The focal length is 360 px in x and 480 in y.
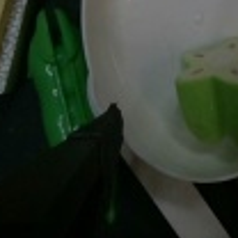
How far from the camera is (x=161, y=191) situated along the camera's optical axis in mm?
192

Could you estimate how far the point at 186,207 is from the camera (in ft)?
0.631

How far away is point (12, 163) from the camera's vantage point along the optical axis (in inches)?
8.56

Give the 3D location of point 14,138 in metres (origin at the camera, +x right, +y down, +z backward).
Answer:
(-0.057, 0.007, -0.216)

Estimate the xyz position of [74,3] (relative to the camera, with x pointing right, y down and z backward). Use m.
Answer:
(-0.026, -0.050, -0.212)

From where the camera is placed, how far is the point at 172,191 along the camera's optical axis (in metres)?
0.192

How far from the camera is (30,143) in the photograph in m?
0.216

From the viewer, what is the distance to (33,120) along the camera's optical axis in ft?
0.705

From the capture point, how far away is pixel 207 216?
19.3 centimetres

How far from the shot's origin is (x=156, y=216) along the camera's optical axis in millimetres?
217

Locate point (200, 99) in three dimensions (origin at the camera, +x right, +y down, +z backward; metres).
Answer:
(0.037, -0.006, -0.161)

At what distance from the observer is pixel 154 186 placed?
19.1 cm
